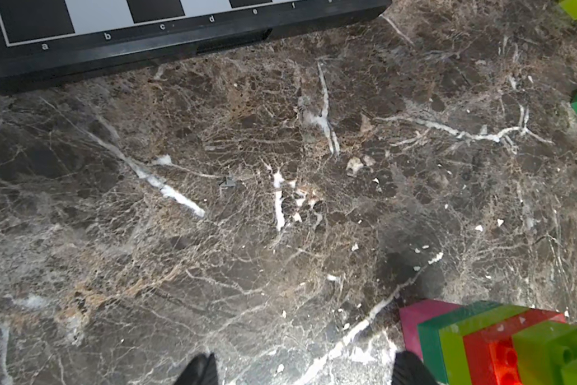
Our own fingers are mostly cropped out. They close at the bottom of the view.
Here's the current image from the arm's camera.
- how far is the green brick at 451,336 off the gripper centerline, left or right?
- 9.2 cm right, roughly.
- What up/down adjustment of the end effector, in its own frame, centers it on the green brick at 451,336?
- You'd move 10.6 cm down.
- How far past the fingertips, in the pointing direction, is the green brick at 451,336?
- Estimated 9.4 cm.
